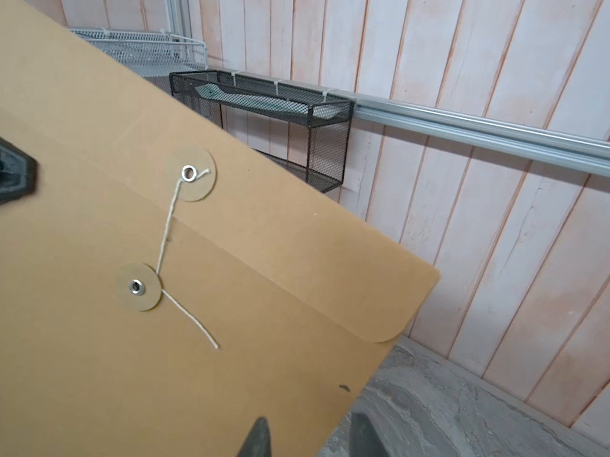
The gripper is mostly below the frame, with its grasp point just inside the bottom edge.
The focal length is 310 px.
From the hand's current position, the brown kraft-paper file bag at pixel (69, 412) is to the left.
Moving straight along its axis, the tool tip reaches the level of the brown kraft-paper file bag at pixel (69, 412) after 6 cm.
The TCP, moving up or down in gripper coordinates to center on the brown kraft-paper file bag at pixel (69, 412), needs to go 6 cm down.
